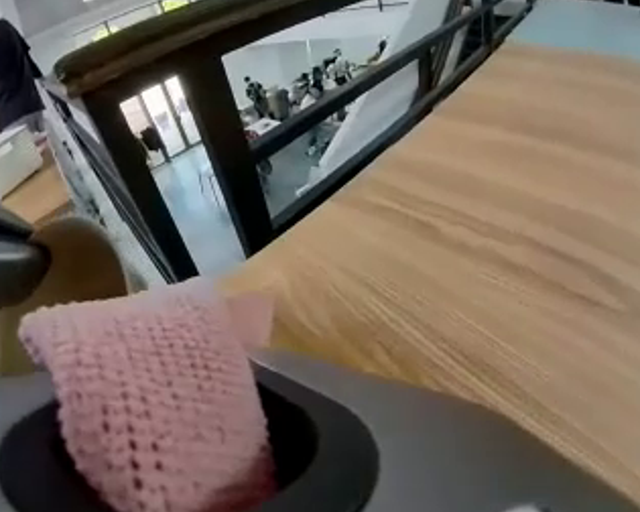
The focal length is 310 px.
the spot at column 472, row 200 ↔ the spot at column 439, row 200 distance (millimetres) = 38
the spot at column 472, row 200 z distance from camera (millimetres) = 369
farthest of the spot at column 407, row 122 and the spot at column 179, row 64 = spot at column 407, row 122
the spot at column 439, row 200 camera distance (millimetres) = 376
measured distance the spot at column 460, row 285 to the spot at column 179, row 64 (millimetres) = 389
